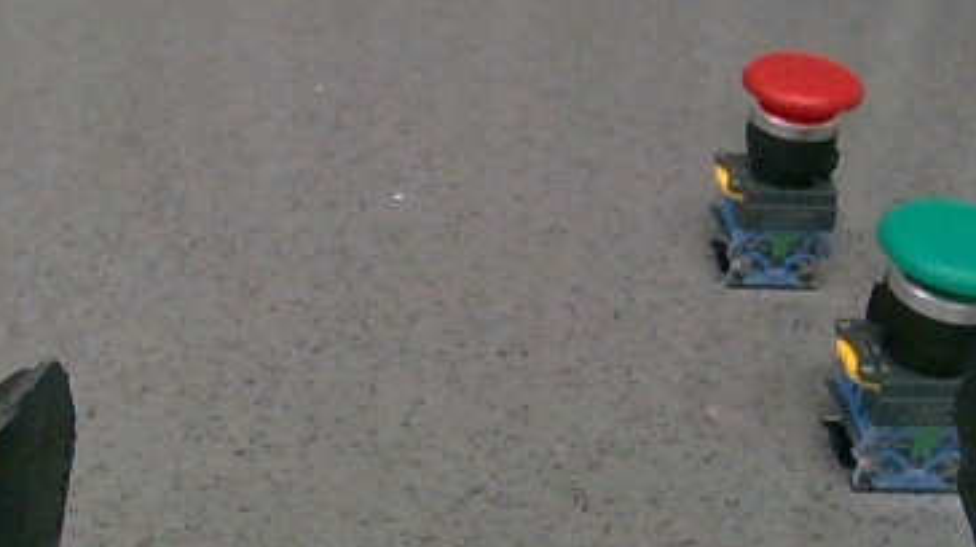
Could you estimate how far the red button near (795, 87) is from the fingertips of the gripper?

27.4 cm

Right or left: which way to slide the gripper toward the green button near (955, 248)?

right

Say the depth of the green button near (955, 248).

26.8 cm

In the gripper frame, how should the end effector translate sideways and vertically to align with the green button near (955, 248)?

right by 13.2 cm and down by 8.3 cm

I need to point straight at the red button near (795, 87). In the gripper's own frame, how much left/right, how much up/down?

right by 11.9 cm and down by 8.2 cm

